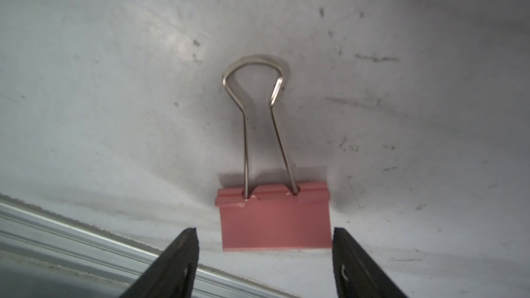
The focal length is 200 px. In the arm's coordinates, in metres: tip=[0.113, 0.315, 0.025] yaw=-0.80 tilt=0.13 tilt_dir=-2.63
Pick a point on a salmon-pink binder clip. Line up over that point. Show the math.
Salmon-pink binder clip: pixel (275, 218)
Going straight down, the gripper lands at: (267, 239)
Gap right in the picture ≈ 0.004 m
Gap up in the picture ≈ 0.011 m
Picture right, in the arm's axes = (cos(yaw), sin(yaw)) = (cos(-0.80), sin(-0.80)) = (0.697, -0.717)
Picture up, in the arm's axes = (-sin(yaw), cos(yaw)) = (0.717, 0.697)
Move = gap right × picture right + gap up × picture up = 0.004 × (0.697, -0.717) + 0.011 × (0.717, 0.697) = (0.011, 0.005) m
Goal = tip + move = (0.113, 0.315) + (0.011, 0.005) = (0.124, 0.320) m
Distance to move = √(0.011² + 0.005²) = 0.012 m
Already lined up (within 0.02 m)? 0.012 < 0.02, so yes
